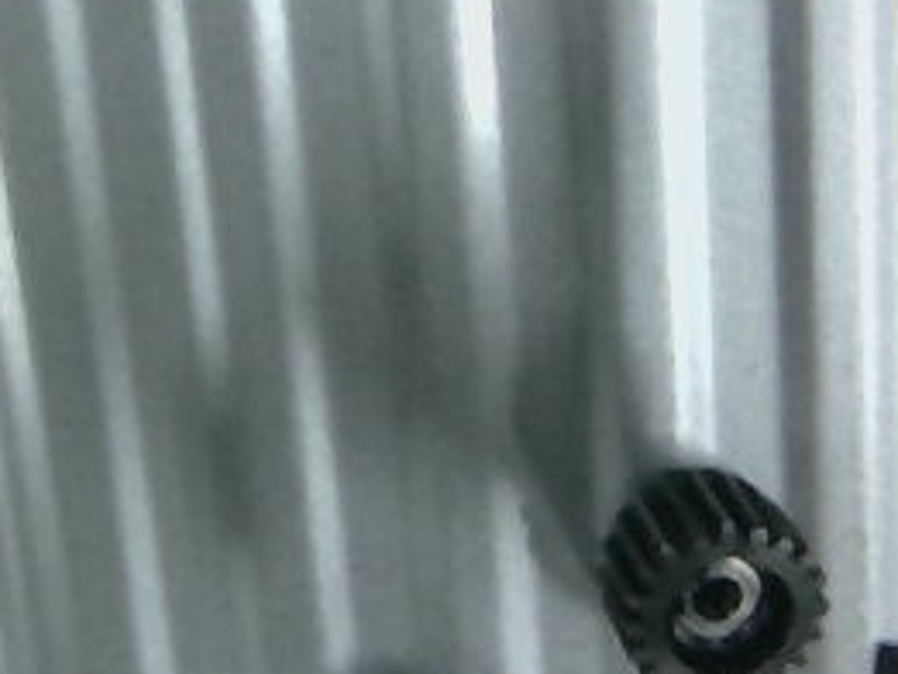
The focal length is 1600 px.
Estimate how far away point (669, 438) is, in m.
0.171
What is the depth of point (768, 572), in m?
0.164
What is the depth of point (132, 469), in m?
0.171
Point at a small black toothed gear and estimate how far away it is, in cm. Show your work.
Position in the image: (717, 586)
Endpoints: (622, 638), (797, 529)
Span in the image = sqrt((797 - 622)^2 + (638 - 529)^2) = 206 px
Actual span ≈ 2.1 cm
Depth = focal length * actual span / span in the image = 1600 * 2.1 / 206 = 16.3 cm
